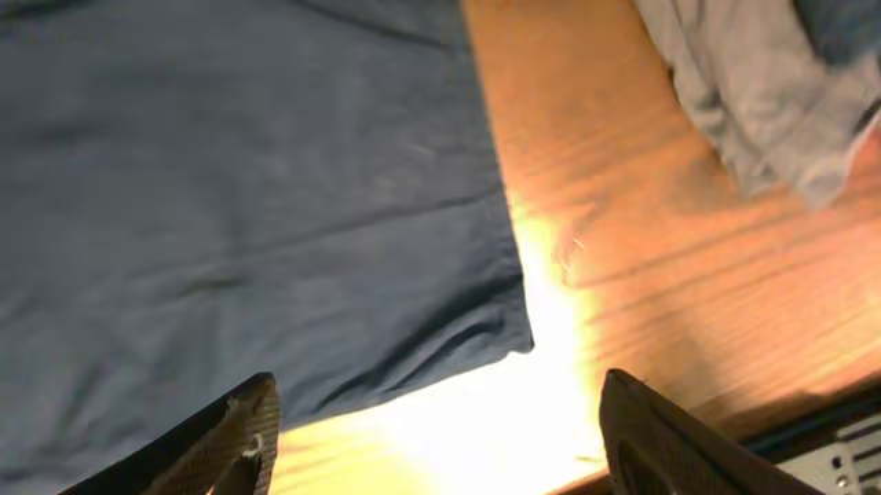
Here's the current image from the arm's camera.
Question: If the fabric at pixel (255, 224) had to be moved to sit on the centre marker, should it go left or right?
Answer: right

Question: Is it true that the part of the fabric at pixel (255, 224) is anywhere but the right half of the image?
Answer: yes

